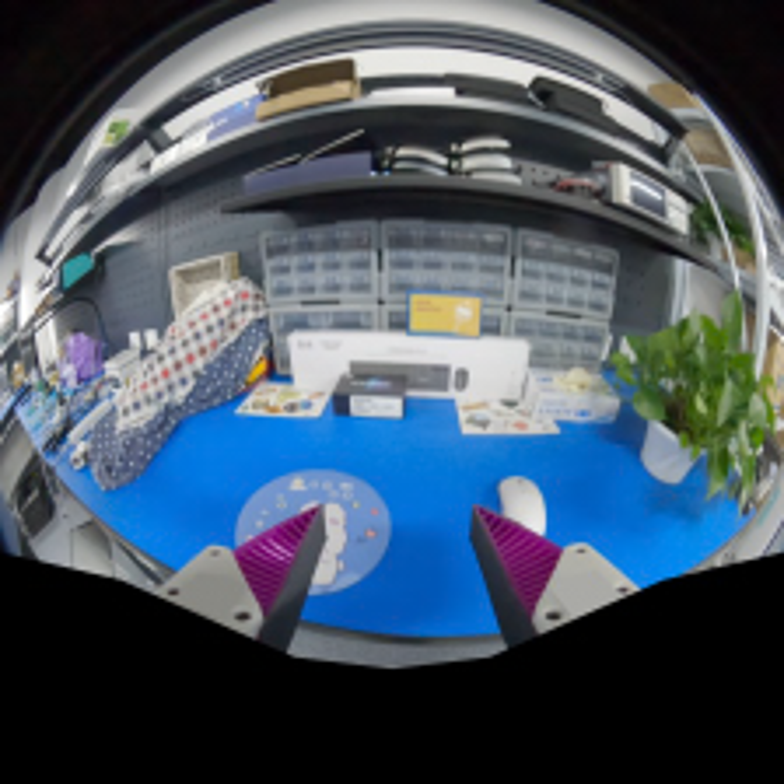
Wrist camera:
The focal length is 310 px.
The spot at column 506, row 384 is 42 mm above the table.
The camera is 336 mm above the table.
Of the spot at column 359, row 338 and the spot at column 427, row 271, the spot at column 359, row 338 is lower.
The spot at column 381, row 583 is 0 mm above the table.
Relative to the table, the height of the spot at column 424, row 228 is 364 mm.
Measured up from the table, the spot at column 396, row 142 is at 563 mm.
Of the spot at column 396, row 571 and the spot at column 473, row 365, the spot at column 473, row 365 is higher.
